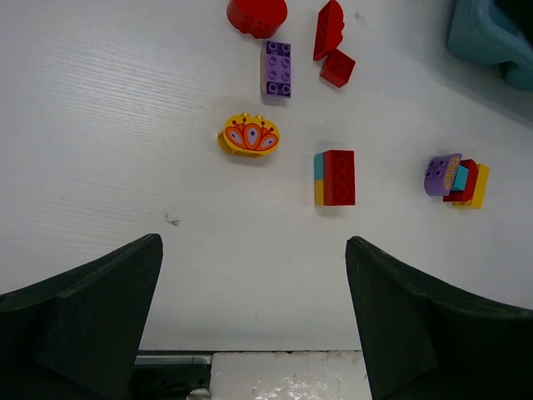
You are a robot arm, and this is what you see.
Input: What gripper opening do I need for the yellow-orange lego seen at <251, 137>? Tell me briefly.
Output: Looks like 4.1 cm.
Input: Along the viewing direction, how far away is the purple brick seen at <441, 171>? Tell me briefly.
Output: 43.8 cm, roughly.
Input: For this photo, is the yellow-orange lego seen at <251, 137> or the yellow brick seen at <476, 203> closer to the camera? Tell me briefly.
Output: The yellow-orange lego, by the look of it.
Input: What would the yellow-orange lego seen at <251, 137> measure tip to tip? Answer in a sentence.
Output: I'd guess 6.2 cm.
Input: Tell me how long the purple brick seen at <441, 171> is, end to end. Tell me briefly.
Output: 5.7 cm.
